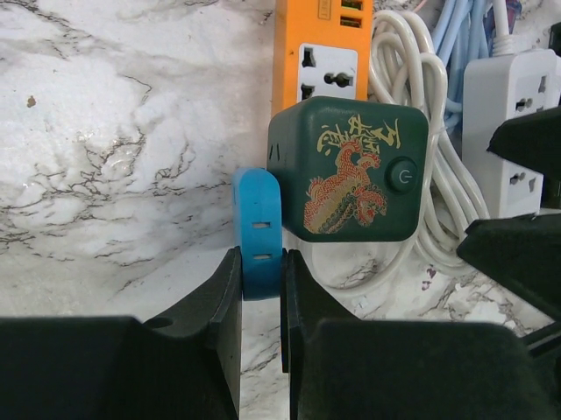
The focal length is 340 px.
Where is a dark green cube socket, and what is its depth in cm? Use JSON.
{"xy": [345, 161], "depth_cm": 13.0}
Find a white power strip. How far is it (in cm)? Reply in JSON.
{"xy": [505, 87], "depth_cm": 20.6}
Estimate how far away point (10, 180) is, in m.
0.169
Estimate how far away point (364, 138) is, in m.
0.131
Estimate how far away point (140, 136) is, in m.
0.189
